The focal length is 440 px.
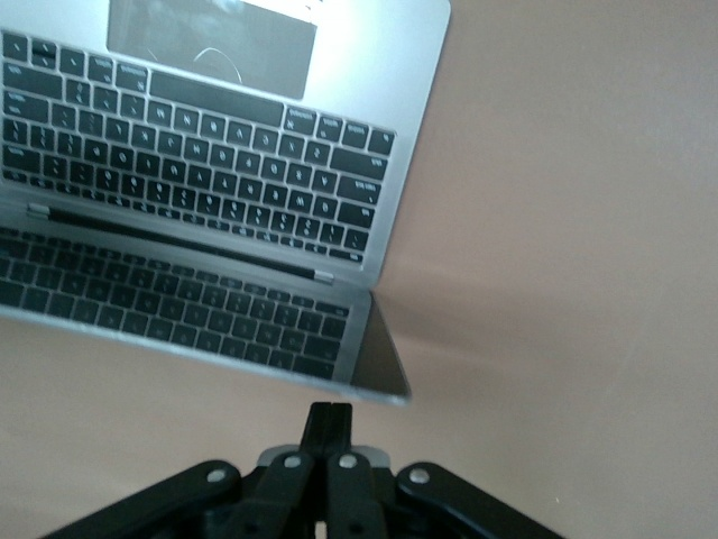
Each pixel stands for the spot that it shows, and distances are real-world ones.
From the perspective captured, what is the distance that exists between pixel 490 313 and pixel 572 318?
0.229 ft

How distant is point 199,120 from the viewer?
305mm

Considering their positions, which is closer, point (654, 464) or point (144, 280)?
point (144, 280)

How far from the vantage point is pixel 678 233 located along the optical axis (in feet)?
1.119

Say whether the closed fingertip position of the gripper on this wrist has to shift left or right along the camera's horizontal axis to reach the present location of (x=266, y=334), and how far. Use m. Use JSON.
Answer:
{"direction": "left", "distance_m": 0.040}

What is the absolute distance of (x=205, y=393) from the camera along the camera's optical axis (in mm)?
378

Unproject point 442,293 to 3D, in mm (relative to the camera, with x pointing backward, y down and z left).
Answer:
(-354, 18, -66)

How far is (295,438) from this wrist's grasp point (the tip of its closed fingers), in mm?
251

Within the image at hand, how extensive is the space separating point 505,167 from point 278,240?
0.180m

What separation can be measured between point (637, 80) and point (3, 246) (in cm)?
43.9

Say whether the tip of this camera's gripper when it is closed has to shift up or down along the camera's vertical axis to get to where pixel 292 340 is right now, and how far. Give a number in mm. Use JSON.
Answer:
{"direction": "up", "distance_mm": 23}

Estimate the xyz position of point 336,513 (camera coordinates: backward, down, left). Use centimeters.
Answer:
(-9.0, 5.1, 0.5)

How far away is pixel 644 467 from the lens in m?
0.407

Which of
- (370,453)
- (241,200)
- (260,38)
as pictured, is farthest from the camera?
(241,200)

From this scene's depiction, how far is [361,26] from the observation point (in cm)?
29.0

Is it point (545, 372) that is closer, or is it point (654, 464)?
point (545, 372)

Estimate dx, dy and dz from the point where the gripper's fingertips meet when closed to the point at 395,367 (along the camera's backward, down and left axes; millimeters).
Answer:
(-54, -11, -28)

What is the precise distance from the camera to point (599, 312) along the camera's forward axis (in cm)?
36.0

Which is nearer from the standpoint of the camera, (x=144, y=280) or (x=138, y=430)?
(x=144, y=280)

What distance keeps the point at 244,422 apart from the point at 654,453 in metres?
0.381

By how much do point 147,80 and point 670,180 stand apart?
391mm

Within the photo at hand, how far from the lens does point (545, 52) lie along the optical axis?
302mm

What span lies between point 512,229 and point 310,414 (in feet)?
0.813

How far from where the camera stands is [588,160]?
1.064 feet

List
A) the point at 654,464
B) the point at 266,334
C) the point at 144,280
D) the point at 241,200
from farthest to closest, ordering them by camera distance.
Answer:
the point at 654,464 > the point at 241,200 > the point at 144,280 > the point at 266,334

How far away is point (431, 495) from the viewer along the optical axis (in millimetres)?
101

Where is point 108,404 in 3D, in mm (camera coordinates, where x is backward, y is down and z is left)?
(-380, 118, 224)
